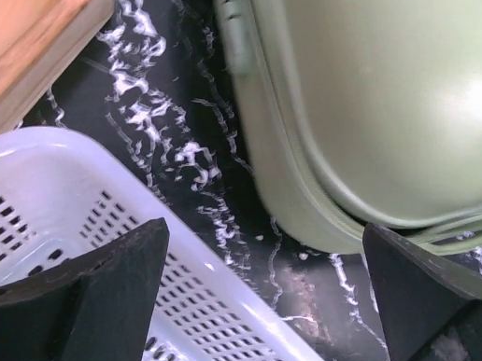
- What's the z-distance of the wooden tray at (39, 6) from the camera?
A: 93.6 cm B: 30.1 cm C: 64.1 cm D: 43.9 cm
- B
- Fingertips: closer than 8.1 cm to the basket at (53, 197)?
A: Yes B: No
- B
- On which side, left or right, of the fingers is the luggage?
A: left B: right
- B
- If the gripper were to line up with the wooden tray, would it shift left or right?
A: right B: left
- B
